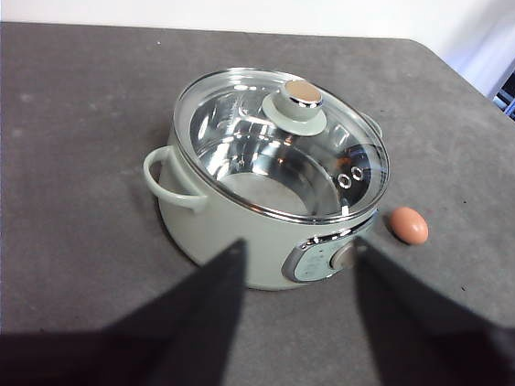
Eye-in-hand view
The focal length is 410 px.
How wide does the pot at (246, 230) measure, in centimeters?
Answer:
Looks like 21.3 centimeters.
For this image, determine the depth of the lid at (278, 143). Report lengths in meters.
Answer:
Somewhere near 0.541 meters.
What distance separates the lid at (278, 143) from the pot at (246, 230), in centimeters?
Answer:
That's roughly 19.4 centimeters.
